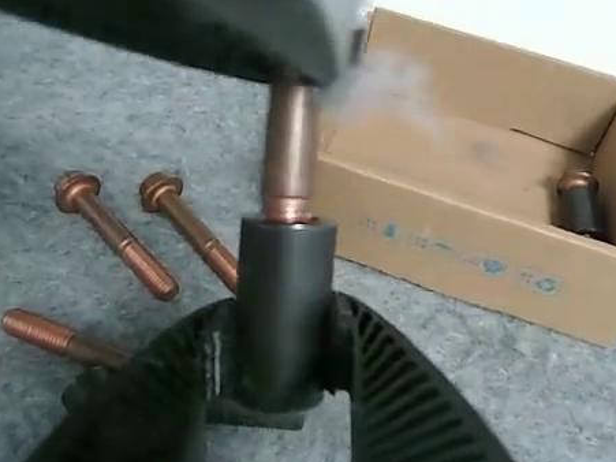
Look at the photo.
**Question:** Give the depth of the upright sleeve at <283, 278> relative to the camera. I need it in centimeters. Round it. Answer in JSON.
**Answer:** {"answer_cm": 12}

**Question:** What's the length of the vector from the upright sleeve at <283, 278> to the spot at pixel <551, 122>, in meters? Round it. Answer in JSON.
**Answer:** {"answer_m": 0.29}

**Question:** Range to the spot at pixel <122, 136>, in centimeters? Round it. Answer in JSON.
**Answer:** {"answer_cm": 32}

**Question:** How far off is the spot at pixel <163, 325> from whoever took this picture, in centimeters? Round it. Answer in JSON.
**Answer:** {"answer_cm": 24}

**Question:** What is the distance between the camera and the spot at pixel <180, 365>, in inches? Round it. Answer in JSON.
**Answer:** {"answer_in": 4}

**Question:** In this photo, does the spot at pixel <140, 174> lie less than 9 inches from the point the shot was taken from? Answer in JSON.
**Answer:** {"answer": false}

